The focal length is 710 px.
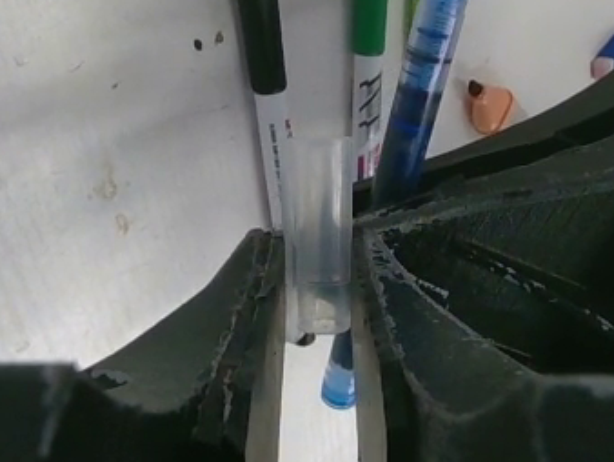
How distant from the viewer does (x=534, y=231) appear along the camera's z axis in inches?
6.03

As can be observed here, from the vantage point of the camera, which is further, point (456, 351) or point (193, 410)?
point (456, 351)

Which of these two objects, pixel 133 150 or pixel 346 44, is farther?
pixel 346 44

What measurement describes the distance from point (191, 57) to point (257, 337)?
12.0 centimetres

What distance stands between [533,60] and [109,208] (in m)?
0.223

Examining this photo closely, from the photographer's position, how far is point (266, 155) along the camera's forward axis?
223 millimetres

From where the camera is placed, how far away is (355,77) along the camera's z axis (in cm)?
24.2

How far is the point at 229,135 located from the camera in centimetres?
21.8

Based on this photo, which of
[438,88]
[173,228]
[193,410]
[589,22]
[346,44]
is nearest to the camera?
[193,410]

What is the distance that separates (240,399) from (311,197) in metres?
0.062

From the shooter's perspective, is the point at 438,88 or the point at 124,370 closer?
the point at 124,370

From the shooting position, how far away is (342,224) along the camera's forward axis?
14.4 centimetres

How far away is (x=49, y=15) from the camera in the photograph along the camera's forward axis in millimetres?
167

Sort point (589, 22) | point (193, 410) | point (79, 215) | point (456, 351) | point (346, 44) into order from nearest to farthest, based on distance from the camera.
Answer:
point (193, 410), point (456, 351), point (79, 215), point (346, 44), point (589, 22)

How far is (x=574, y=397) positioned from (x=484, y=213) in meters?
0.119

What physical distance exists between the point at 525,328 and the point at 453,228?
31 millimetres

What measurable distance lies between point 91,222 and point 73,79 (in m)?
0.040

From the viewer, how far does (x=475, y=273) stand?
15.6 centimetres

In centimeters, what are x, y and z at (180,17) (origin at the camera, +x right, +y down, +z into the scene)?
(-3.5, -5.9, 19.2)

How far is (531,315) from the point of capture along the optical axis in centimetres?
16.0

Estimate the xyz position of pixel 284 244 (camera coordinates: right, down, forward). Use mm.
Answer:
(-4, 2, 143)

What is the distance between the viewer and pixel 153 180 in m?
0.205

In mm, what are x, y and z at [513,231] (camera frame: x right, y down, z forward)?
(44, 0, 153)
